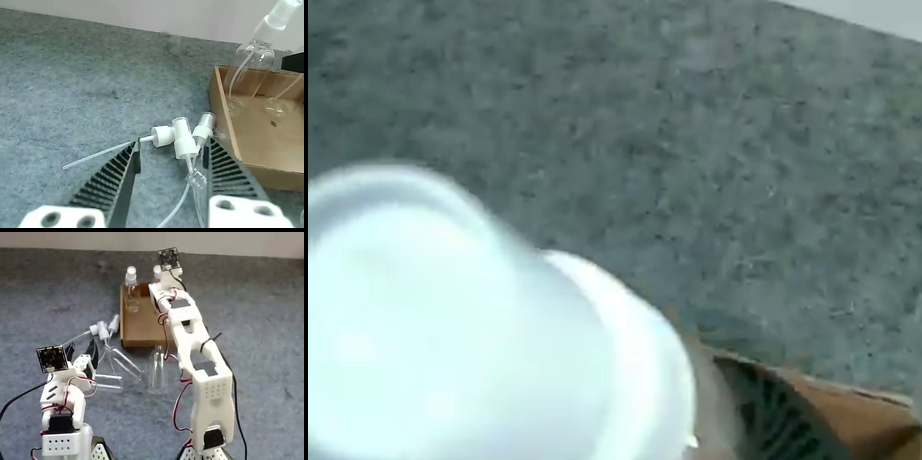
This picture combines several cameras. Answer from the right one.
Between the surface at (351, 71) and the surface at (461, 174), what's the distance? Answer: ~5.3 centimeters
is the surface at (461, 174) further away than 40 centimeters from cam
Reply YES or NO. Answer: NO
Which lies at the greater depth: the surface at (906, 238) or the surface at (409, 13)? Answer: the surface at (409, 13)
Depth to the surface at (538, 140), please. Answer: ~23.4 centimeters
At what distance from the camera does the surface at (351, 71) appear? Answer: ~24.5 centimeters
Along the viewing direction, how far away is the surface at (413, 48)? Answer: ~25.1 centimeters
